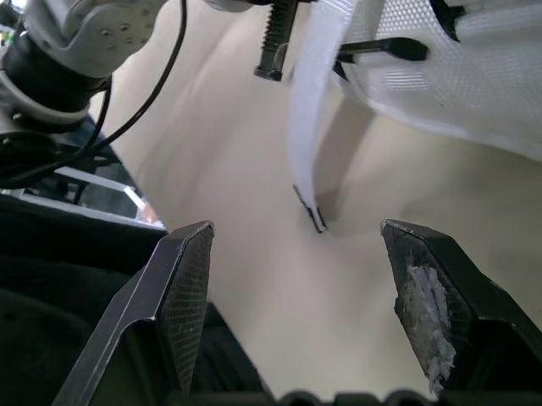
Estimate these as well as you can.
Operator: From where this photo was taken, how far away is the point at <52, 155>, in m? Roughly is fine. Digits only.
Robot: 0.25
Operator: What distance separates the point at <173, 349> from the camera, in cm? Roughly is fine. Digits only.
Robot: 7
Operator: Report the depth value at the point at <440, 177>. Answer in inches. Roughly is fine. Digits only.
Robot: 4
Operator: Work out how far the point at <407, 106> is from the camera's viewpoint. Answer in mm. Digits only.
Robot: 122
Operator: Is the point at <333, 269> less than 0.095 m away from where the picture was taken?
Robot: no
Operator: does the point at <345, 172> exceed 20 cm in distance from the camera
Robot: no
